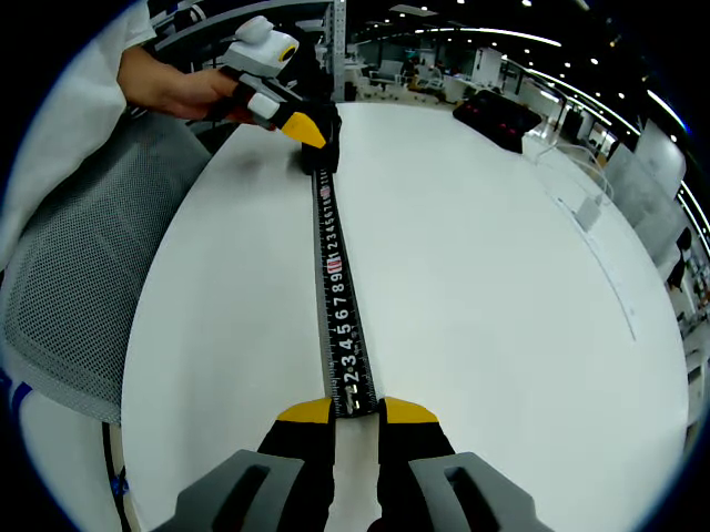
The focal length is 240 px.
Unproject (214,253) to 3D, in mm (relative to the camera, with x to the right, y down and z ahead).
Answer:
(-131, -26, 186)

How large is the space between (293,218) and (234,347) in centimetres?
12.9

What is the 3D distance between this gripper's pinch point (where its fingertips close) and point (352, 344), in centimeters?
2.8

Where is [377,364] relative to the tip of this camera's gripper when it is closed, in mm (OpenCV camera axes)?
(8, -10, 14)

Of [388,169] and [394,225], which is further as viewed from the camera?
[388,169]

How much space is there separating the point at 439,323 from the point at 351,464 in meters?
0.110

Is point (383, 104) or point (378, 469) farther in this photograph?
point (383, 104)

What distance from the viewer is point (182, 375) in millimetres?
122

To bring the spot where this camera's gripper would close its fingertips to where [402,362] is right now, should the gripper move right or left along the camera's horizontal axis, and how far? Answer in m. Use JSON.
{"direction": "right", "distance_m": 0.024}

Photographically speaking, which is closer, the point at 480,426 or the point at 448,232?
the point at 480,426

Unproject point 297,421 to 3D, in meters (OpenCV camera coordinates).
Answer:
(-0.023, 0.054, 0.077)

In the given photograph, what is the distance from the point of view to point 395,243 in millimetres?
193

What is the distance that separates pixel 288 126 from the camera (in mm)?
206

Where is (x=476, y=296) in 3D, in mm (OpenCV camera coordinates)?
(93, 12, 168)

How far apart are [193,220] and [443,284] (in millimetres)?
267

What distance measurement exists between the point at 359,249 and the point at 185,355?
15.9cm

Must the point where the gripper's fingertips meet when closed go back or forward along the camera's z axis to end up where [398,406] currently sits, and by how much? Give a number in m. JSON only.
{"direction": "back", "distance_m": 0.035}

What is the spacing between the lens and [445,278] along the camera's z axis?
0.576 ft

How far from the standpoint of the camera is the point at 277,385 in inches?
5.04

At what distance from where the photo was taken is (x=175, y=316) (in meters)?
0.146

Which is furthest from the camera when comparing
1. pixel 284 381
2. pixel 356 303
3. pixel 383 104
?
pixel 383 104

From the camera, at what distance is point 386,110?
1.447 ft

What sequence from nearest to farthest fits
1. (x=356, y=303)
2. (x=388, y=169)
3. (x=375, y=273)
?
(x=356, y=303)
(x=375, y=273)
(x=388, y=169)

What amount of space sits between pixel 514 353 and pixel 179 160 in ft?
1.573

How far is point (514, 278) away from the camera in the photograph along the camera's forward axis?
179 millimetres

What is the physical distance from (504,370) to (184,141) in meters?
0.511

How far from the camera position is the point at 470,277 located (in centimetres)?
17.8
